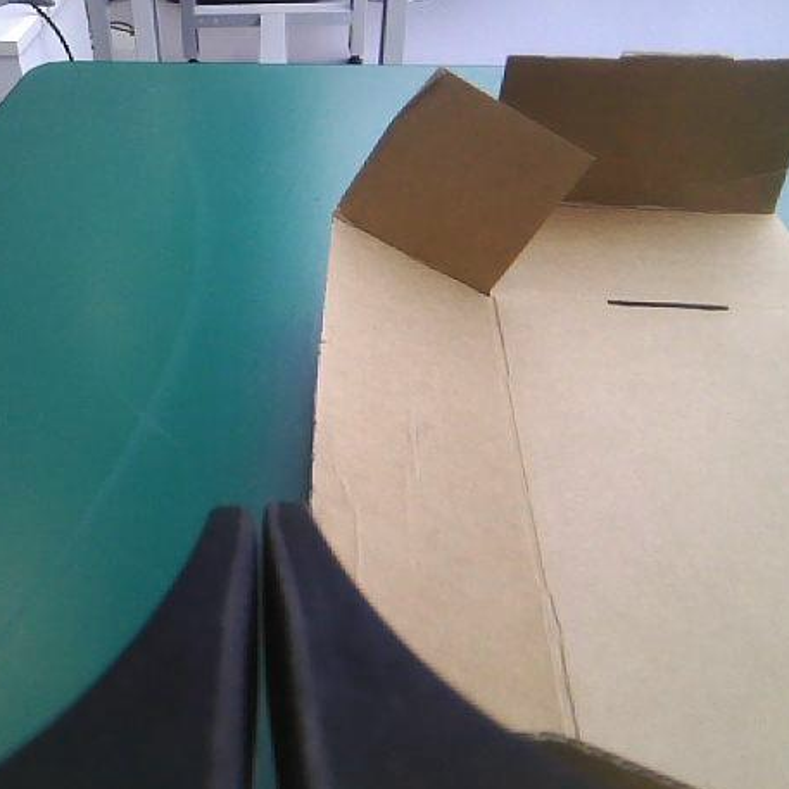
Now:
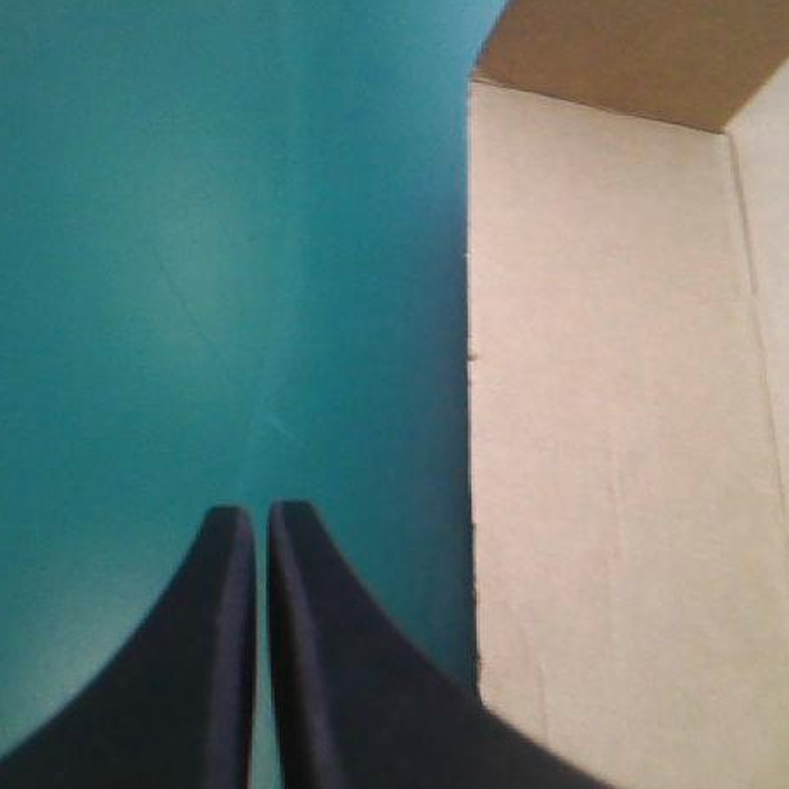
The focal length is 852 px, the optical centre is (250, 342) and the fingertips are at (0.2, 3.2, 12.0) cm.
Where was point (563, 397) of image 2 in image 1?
[381, 381]
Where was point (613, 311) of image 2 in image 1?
[416, 350]
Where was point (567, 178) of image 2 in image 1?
[390, 280]
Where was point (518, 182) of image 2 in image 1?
[359, 271]
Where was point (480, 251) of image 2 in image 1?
[332, 293]
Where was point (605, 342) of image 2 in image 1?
[409, 363]
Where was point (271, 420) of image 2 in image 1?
[155, 426]
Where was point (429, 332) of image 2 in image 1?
[282, 380]
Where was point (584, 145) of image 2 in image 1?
[401, 270]
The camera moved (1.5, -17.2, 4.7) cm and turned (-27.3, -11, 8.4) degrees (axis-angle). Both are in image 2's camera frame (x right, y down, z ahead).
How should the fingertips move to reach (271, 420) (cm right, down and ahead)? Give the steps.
Match in image 1: (155, 426)
Lens distortion: small
With the camera's turn undone = (155, 426) rotated by (27.3, 11, -8.4) degrees = (303, 6)
Disparity in y = 6 - 420 = -414 px
Pixels from centre = 6 - 342 = -336 px
Depth = (focal length * move down - pixels from centre * move ahead) / disparity = (852 * (-17.2) - (-336) * 4.7) / (-414) = (-14654.4 - (-1579.2)) / (-414) = -13075.2 / (-414) = 31.6 cm
Right of the camera = (x - centre x) * depth / focal length = (271 - 250) * 31.6 / 852 = 0.8 cm
Down from the camera = (y - centre y) * depth / focal length = (420 - 342) * 31.6 / 852 = 2.9 cm
Offset = (right, down, depth) - fingertips = (0.8, 2.9, 31.6) - (0.2, 3.2, 12.0) = (0.6, -0.3, 19.6) cm
Between the fingers? no
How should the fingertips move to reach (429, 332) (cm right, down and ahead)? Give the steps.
Match in image 1: (282, 380)
Lens distortion: small
With the camera's turn undone = (282, 380) rotated by (27.3, 11, -8.4) degrees = (437, -75)
Disparity in y = -75 - 332 = -407 px
Pixels from centre = -75 - 342 = -417 px
Depth = (focal length * move down - pixels from centre * move ahead) / disparity = (852 * (-17.2) - (-417) * 4.7) / (-407) = (-14654.4 - (-1959.9)) / (-407) = -12694.5 / (-407) = 31.2 cm
Right of the camera = (x - centre x) * depth / focal length = (429 - 250) * 31.2 / 852 = 6.6 cm
Down from the camera = (y - centre y) * depth / focal length = (332 - 342) * 31.2 / 852 = -0.4 cm
Offset = (right, down, depth) - fingertips = (6.6, -0.4, 31.2) - (0.2, 3.2, 12.0) = (6.4, -3.6, 19.2) cm
Between the fingers? no
